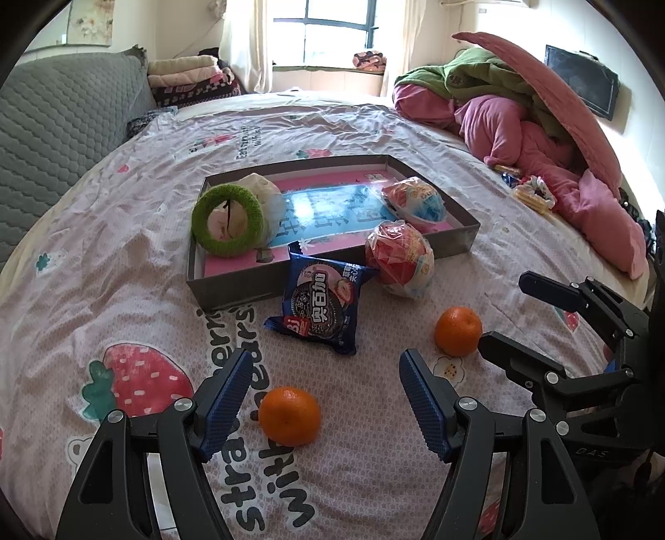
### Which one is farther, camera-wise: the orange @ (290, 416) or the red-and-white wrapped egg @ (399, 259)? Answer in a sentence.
Comparing the red-and-white wrapped egg @ (399, 259) and the orange @ (290, 416), the more distant object is the red-and-white wrapped egg.

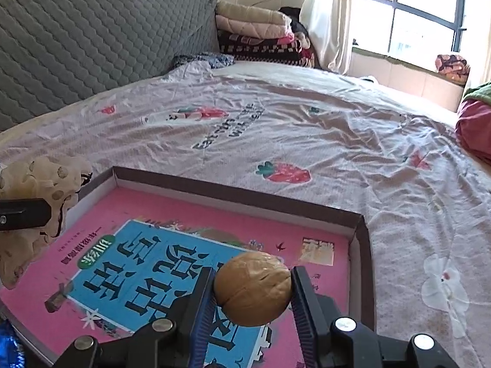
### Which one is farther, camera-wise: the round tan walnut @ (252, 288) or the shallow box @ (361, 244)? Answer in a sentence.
Comparing the shallow box @ (361, 244) and the round tan walnut @ (252, 288), the more distant object is the shallow box.

